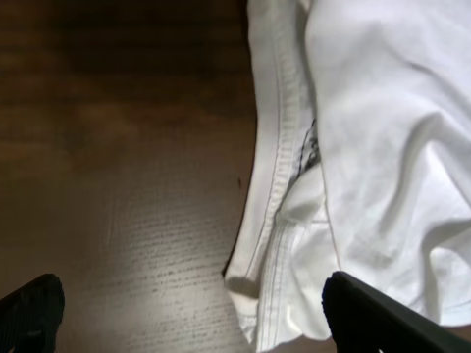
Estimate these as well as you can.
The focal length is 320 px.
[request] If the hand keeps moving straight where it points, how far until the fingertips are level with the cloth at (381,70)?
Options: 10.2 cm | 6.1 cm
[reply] 10.2 cm
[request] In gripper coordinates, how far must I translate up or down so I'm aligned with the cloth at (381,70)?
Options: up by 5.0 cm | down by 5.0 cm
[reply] up by 5.0 cm
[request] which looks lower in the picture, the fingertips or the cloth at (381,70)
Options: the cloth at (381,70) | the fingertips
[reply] the fingertips
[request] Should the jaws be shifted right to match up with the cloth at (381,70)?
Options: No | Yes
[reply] Yes
